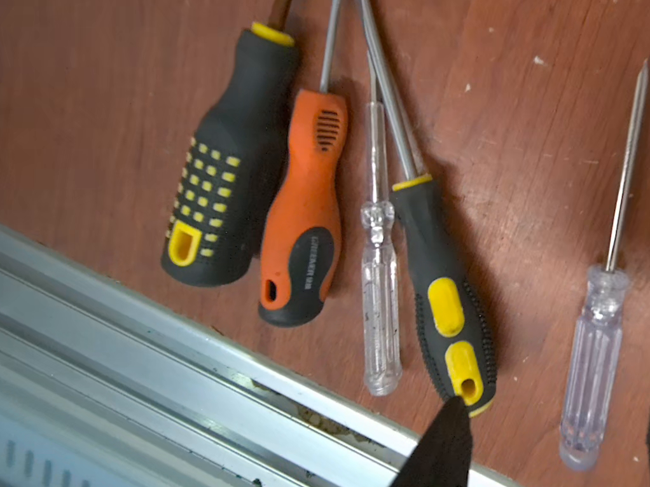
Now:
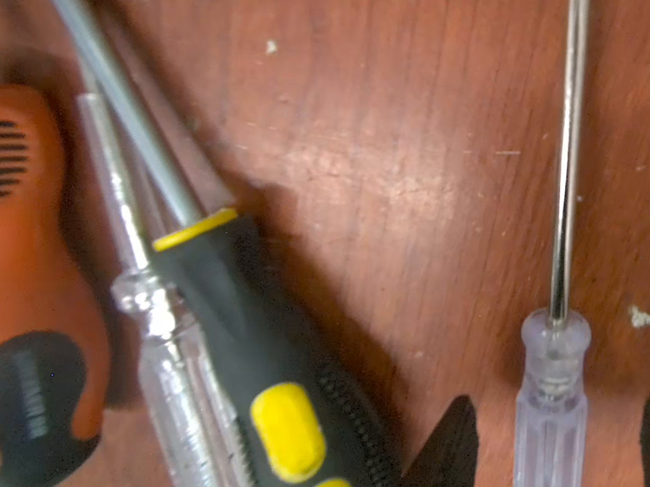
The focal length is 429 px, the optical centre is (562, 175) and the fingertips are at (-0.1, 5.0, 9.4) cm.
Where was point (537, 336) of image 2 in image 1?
[596, 276]
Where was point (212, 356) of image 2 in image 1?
[409, 257]
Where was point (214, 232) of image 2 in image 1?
[425, 184]
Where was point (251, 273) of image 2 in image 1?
[437, 212]
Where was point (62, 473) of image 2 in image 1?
[307, 318]
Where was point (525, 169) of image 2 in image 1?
[600, 173]
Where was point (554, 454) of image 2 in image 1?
[597, 359]
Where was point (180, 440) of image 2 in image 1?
[373, 311]
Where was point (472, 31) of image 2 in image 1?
[579, 90]
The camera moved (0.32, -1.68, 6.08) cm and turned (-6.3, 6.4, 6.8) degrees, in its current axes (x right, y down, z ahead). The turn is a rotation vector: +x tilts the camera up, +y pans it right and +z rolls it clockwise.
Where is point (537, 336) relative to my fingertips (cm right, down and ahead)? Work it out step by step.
Match in image 1: (596, 276)
Lens distortion: small
Without the rotation = (596, 276) rotated by (6.3, -6.4, -6.8) degrees = (557, 225)
Parallax in y = 225 - 336 = -111 px
Pixels from centre = 225 - 175 = 50 px
Depth = (focal length * move down - pixels from centre * move ahead) / parallax = (429 * (-1.68) - 50 * 6.08) / (-111) = (-720.72 - 304) / (-111) = -1024.72 / (-111) = 9.2 cm
Right of the camera ~ -0.5 cm
Down from the camera ~ 3.2 cm
From the fingertips = (right, down, depth) - fingertips = (-0.5, 3.2, 9.2) - (-0.1, 5.0, 9.4) = (-0.4, -1.8, -0.2) cm
Would the fingertips close on that exact spot? maybe
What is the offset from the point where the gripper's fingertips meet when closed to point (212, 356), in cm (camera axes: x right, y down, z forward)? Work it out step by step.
Match in image 1: (409, 257)
Lens distortion: small
Without the rotation = (409, 257) rotated by (6.3, -6.4, -6.8) degrees = (364, 232)
Parallax in x = 364 - 212 = 152 px
Pixels from centre = 364 - 562 = -198 px
Depth = (focal length * move right - pixels from centre * move ahead) / parallax = (429 * 0.32 - (-198) * 6.08) / 152 = (137.28 - (-1203.84)) / 152 = 1341.12 / 152 = 8.8 cm
Right of the camera ~ -7.2 cm
Down from the camera ~ 3.5 cm
From the fingertips = (right, down, depth) - fingertips = (-7.2, 3.5, 8.8) - (-0.1, 5.0, 9.4) = (-7.1, -1.5, -0.6) cm
Would the fingertips close on that exact spot? no
